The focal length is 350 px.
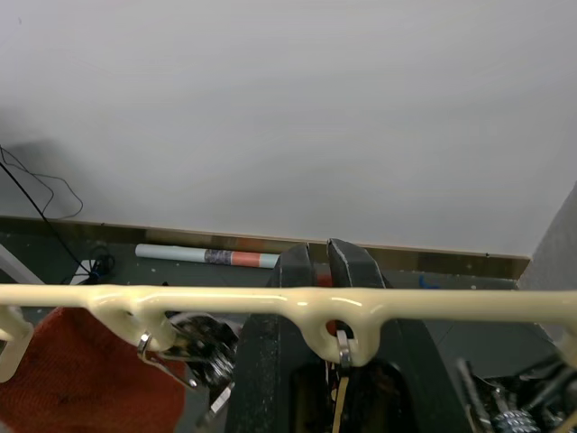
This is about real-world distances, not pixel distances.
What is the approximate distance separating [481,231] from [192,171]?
75.6 cm

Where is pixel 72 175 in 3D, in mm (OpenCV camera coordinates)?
(-650, -118, 1047)

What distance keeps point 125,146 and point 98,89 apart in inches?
6.05

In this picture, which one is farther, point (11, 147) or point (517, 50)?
point (11, 147)

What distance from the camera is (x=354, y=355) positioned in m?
0.062

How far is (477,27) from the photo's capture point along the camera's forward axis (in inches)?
22.57

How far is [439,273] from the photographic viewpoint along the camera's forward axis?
1.001 m

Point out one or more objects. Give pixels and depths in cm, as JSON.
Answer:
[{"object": "metal clip", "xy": [343, 347], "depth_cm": 6.2}]

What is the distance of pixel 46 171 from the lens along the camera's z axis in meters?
1.060

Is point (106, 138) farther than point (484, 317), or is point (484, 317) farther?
point (106, 138)

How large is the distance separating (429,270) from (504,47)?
0.609m

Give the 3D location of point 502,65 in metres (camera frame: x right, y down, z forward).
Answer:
(0.372, -0.260, 0.606)

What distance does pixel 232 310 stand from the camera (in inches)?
2.51

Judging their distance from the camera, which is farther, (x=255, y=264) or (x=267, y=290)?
(x=255, y=264)

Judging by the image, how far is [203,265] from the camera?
114.4cm

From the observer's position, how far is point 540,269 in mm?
859

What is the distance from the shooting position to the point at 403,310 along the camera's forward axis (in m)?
0.063

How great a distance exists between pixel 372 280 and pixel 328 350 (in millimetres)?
19
